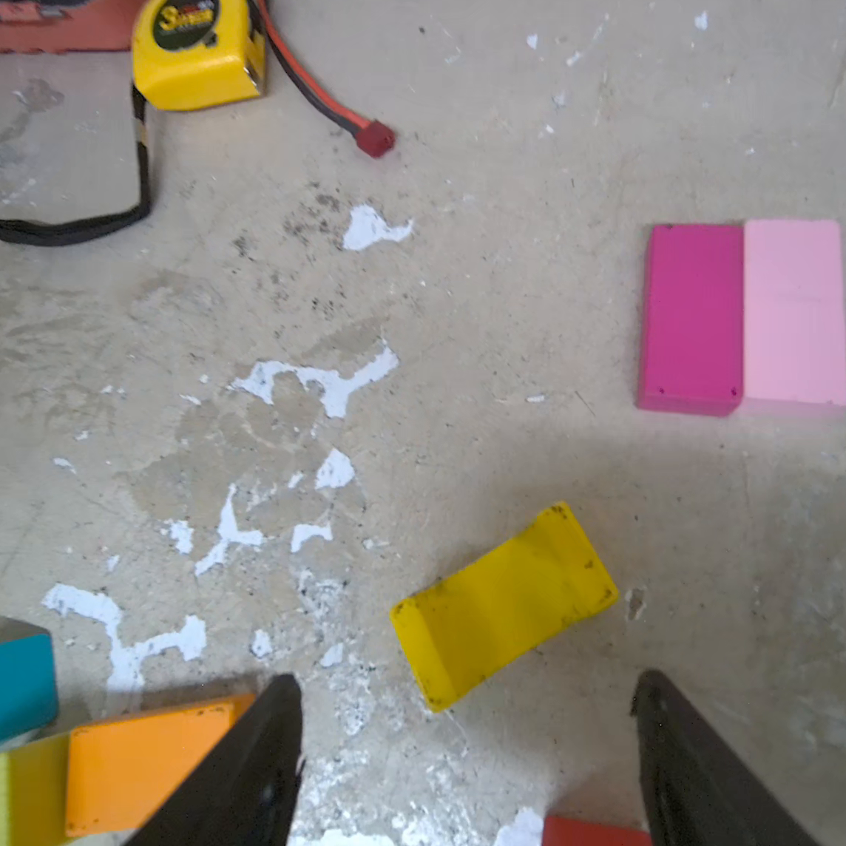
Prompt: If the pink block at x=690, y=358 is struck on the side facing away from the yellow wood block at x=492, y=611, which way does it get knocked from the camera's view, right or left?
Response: left

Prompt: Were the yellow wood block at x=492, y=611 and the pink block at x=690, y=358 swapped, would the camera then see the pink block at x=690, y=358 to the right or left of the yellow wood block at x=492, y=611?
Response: left

